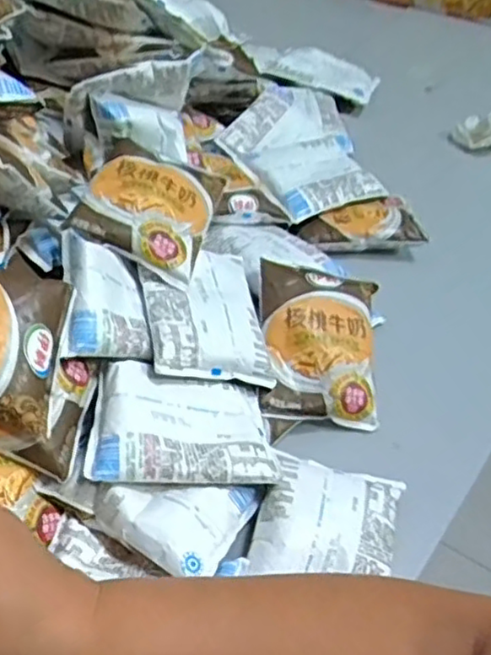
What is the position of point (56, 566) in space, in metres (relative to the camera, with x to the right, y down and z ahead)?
(-0.092, 0.117, 0.310)

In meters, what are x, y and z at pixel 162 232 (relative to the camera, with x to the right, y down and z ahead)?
(-0.060, -0.067, 0.496)

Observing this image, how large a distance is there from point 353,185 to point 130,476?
1.305 ft

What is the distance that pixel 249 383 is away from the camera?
48.4 centimetres

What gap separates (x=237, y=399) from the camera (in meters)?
0.478

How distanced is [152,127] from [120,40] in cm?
7.9

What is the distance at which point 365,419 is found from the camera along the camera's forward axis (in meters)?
0.514

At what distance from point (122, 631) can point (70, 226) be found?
0.290 metres

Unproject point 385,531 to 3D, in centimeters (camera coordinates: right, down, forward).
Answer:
(9.1, 13.2, 43.1)

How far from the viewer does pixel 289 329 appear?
0.518 m

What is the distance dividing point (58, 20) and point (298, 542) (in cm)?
44.7

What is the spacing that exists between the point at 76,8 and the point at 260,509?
40.8cm

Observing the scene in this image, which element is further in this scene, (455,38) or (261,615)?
(455,38)

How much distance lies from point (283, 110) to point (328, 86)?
130mm

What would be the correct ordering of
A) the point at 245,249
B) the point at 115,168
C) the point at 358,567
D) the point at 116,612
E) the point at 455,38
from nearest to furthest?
the point at 116,612 < the point at 358,567 < the point at 115,168 < the point at 245,249 < the point at 455,38

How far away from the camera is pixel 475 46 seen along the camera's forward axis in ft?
3.477

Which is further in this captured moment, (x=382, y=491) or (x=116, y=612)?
(x=382, y=491)

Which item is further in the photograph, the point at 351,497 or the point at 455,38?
the point at 455,38

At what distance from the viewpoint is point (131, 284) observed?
0.485 m

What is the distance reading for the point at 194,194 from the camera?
535mm

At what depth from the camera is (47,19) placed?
56.9cm

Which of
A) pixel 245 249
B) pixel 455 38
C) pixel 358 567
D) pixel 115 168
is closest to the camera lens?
pixel 358 567

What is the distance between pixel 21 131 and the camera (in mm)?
484
